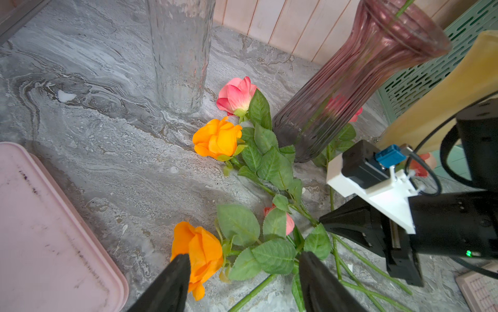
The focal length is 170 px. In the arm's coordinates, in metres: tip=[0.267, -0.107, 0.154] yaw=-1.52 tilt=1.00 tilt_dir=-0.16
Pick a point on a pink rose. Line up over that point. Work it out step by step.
Pink rose: pixel (236, 94)
Where the gripper would land: (215, 259)
Error right in the picture ≈ 0.016 m
Error up in the picture ≈ 0.221 m
Picture right, in the arm's axes = (cos(yaw), sin(yaw)) = (cos(-1.52), sin(-1.52)) = (0.051, -0.999)
Picture up, in the arm's axes = (-sin(yaw), cos(yaw)) = (0.999, 0.051)
Move = error right * picture right + error up * picture up = 0.016 * (0.051, -0.999) + 0.221 * (0.999, 0.051) = (0.222, -0.005) m
Target = tip + move = (0.267, -0.107) + (0.222, -0.005) = (0.489, -0.112) m
Length of the move = sqrt(0.222^2 + (-0.005)^2) = 0.222 m
Lined up before the move (within 0.02 m)? 0.222 >= 0.02, so no
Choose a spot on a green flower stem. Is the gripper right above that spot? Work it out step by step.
Green flower stem: pixel (251, 295)
Where the gripper would land: (215, 259)
Error right in the picture ≈ 0.052 m
Error up in the picture ≈ -0.035 m
Picture right, in the arm's axes = (cos(yaw), sin(yaw)) = (cos(-1.52), sin(-1.52)) = (0.051, -0.999)
Picture up, in the arm's axes = (-sin(yaw), cos(yaw)) = (0.999, 0.051)
Move = error right * picture right + error up * picture up = 0.052 * (0.051, -0.999) + (-0.035) * (0.999, 0.051) = (-0.032, -0.054) m
Target = tip + move = (0.267, -0.107) + (-0.032, -0.054) = (0.235, -0.161) m
Length of the move = sqrt((-0.032)^2 + (-0.054)^2) = 0.063 m
Lined up (within 0.02 m)? 0.063 >= 0.02, so no
